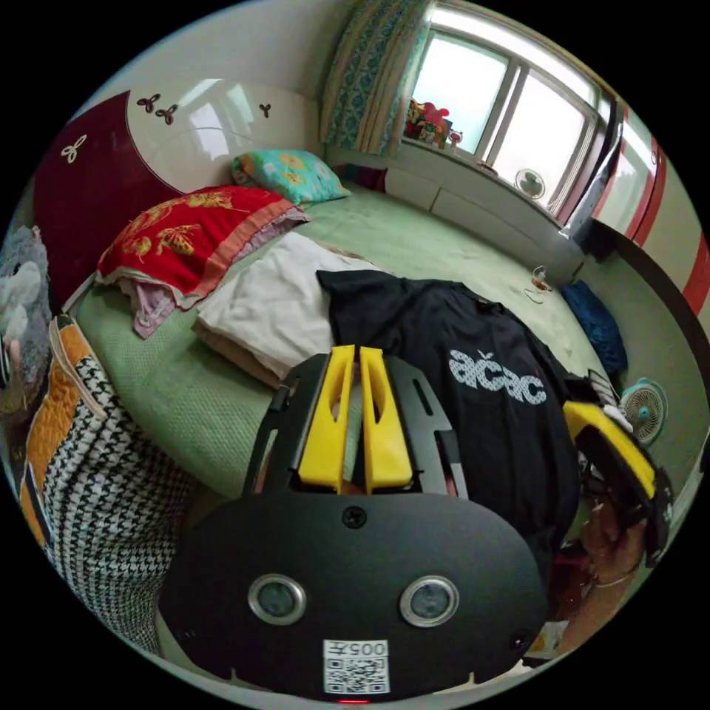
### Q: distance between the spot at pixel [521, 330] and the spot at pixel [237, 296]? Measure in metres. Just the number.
1.011

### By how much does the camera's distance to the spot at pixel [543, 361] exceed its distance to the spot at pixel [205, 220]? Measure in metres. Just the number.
0.150

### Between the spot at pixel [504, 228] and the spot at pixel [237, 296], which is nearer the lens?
spot at pixel [237, 296]

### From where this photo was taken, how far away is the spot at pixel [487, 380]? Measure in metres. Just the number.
0.539

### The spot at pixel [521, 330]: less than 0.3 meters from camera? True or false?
false

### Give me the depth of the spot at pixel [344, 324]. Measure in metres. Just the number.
0.469

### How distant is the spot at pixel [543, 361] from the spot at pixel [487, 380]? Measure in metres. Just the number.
0.391

